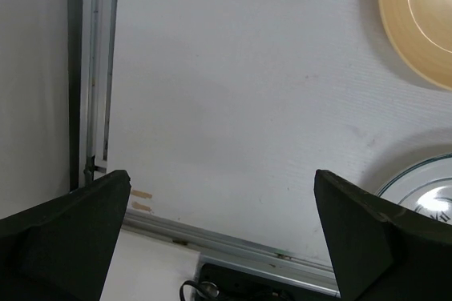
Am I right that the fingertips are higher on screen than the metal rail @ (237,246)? Yes.
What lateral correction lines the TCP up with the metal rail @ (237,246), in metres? 0.014m to the right, roughly.
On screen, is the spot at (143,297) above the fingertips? No.
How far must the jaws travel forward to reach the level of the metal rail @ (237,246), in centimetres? Close to 6.4cm.
